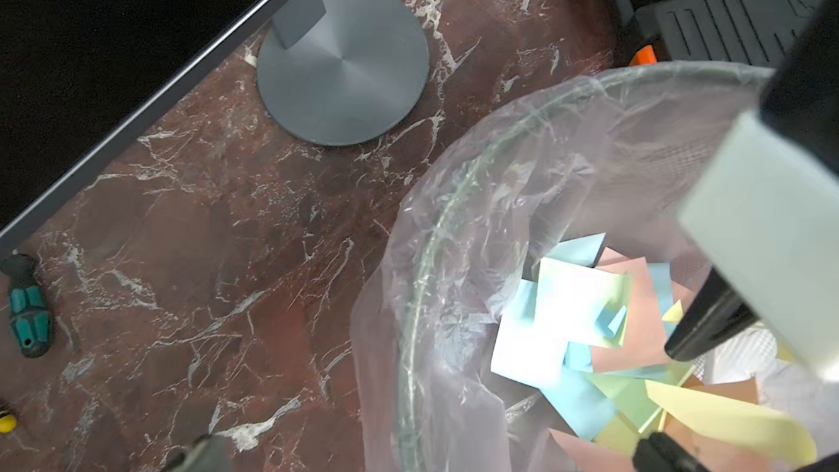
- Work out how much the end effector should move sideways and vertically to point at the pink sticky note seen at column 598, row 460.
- Right: 12 centimeters, then down: 20 centimeters
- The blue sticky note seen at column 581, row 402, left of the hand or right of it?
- Right
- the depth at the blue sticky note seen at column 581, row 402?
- Approx. 31 centimeters
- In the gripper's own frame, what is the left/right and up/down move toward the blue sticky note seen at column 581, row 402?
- Right: 11 centimeters, then down: 17 centimeters
